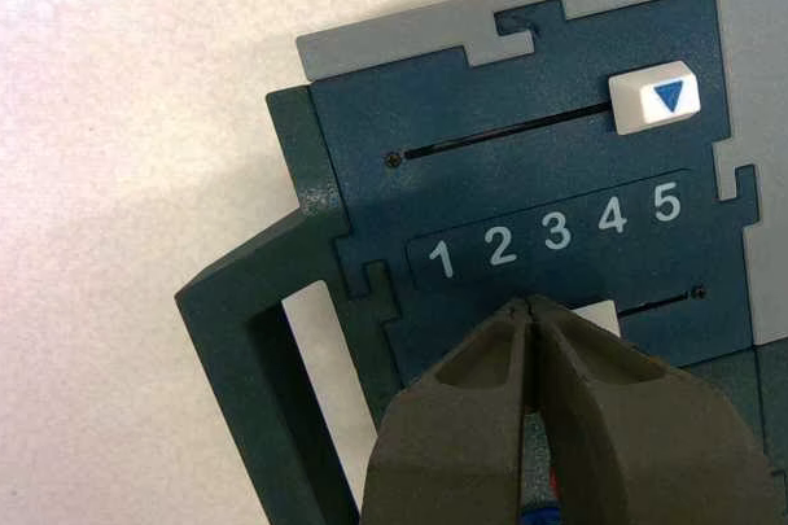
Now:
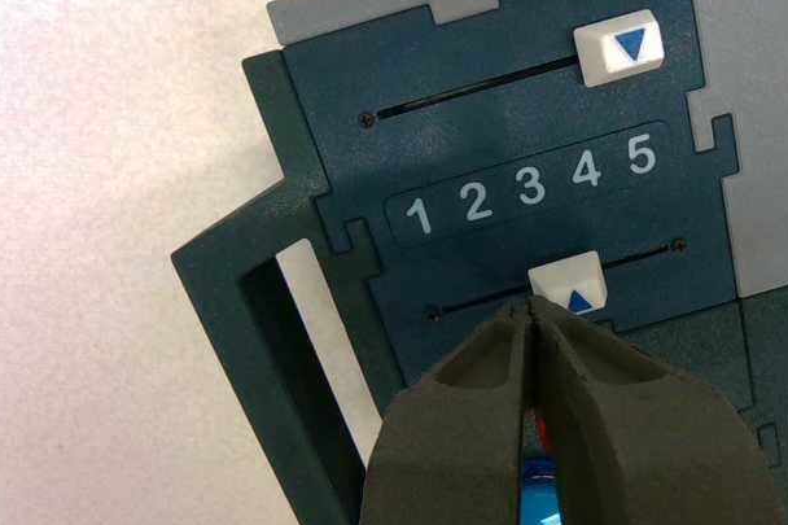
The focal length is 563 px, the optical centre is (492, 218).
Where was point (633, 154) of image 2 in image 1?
[659, 202]
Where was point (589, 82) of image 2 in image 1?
[621, 130]
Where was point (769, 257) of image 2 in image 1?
[784, 306]
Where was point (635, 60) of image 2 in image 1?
[673, 111]
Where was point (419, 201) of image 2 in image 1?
[442, 244]
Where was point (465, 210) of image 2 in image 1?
[489, 254]
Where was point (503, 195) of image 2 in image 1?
[528, 239]
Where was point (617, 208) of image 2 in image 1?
[640, 255]
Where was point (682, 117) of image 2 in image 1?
[707, 166]
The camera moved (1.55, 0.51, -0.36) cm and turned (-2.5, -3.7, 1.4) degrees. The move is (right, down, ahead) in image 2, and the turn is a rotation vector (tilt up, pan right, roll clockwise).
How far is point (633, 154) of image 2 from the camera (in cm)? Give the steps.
Same point in image 1: (659, 202)
Lens distortion: small
Corrected for the turn = (659, 202) rotated by (2.5, 3.7, -1.4) degrees = (699, 172)
Shift in x = 699 − 633 = 66 px
Pixels from centre = 699 − 492 = 207 px
Depth = (focal length × move right − pixels from centre × move ahead) / shift = (563 × 1.55 − 207 × (-0.36)) / 66 = (872.65 − (-74.52)) / 66 = 947.17 / 66 = 14.4 cm
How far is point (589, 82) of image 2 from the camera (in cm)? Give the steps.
Same point in image 1: (621, 130)
Lens distortion: small
Corrected for the turn = (621, 130) rotated by (2.5, 3.7, -1.4) degrees = (659, 99)
Shift in x = 659 − 589 = 70 px
Pixels from centre = 659 − 492 = 167 px
Depth = (focal length × move right − pixels from centre × move ahead) / shift = (563 × 1.55 − 167 × (-0.36)) / 70 = (872.65 − (-60.12)) / 70 = 932.77 / 70 = 13.3 cm
